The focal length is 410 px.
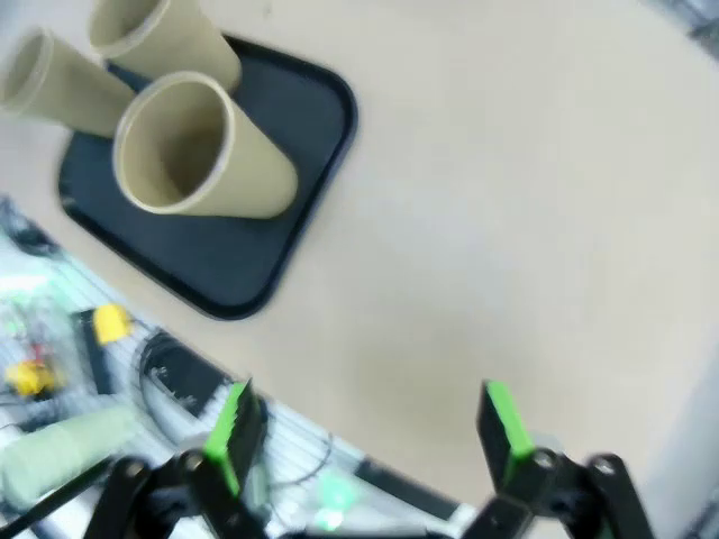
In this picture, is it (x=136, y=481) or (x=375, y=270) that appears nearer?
(x=136, y=481)

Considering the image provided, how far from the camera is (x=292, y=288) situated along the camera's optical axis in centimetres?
37.4

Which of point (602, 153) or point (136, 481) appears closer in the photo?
point (136, 481)

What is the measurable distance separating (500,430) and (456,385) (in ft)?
0.845

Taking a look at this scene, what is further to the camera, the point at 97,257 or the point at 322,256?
the point at 97,257

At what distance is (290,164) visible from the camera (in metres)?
0.346

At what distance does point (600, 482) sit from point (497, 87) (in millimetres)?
350

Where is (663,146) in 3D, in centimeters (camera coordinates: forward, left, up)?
(31.4, -29.5, 13.3)

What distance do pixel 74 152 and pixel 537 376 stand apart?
0.578 meters

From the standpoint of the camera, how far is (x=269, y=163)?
10.98 inches

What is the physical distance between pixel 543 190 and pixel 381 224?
5.90 inches

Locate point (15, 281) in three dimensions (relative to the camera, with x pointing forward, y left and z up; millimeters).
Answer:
(537, 629, -1)

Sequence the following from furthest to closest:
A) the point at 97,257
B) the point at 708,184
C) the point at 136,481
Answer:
the point at 97,257 > the point at 708,184 > the point at 136,481

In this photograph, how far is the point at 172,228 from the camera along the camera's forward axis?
0.385 m

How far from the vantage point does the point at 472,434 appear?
0.358 m

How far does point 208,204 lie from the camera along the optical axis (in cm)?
23.2

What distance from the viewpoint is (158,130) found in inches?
9.72

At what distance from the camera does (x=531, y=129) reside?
33.4 centimetres

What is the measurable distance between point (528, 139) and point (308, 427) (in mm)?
448

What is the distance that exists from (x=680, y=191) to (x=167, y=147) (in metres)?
0.463

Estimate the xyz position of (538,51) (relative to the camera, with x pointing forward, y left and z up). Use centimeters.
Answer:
(32.7, -16.7, 22.2)

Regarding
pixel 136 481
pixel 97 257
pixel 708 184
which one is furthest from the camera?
pixel 97 257

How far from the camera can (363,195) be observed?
1.179ft
